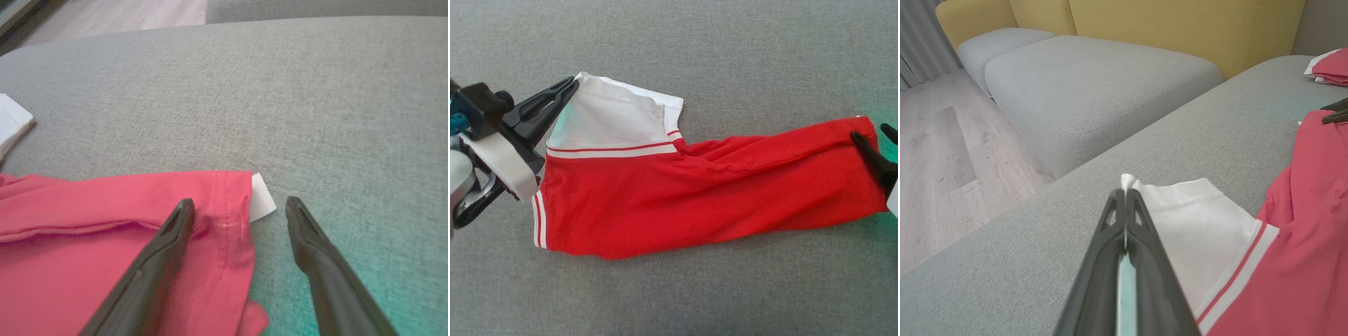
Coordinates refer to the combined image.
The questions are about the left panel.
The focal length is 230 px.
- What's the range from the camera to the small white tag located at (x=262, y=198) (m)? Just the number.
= 0.119
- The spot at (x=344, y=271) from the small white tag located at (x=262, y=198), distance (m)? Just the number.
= 0.060
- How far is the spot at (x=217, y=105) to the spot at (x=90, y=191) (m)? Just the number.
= 0.100
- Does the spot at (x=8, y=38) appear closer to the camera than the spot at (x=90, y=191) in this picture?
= No.
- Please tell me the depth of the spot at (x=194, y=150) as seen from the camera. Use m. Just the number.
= 0.151
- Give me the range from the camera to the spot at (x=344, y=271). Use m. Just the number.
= 0.062
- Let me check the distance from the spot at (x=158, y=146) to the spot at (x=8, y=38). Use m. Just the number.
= 2.249
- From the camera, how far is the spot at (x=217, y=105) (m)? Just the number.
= 0.171
